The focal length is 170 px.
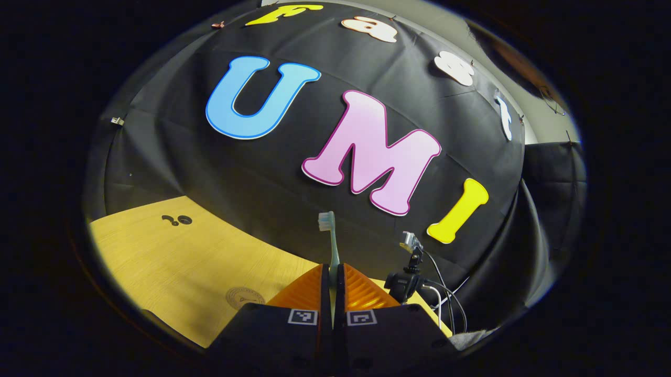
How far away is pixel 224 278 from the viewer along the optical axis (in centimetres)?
29.9

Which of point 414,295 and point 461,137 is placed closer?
point 461,137

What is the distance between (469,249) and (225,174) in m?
1.082

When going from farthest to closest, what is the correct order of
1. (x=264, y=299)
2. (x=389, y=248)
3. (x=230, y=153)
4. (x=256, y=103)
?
(x=389, y=248), (x=230, y=153), (x=256, y=103), (x=264, y=299)

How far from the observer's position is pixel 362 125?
0.414 m

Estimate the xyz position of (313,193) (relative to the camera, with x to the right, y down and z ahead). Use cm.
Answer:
(-6.0, 0.4, 46.1)

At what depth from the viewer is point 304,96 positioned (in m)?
0.378

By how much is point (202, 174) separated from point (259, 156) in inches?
9.79

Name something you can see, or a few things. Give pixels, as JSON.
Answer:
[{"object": "toothbrush", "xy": [335, 255]}]

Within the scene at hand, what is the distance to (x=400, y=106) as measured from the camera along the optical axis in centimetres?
41.4

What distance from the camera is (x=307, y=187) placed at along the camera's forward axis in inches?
17.86

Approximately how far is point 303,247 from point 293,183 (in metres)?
0.266

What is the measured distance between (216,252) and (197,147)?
379 millimetres

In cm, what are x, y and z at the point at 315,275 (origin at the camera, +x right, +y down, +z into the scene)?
(-1.4, 7.1, 11.1)

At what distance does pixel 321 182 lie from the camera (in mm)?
446

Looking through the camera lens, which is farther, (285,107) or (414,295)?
(414,295)

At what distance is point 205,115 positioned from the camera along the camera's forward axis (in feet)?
1.156

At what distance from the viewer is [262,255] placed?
0.487 metres
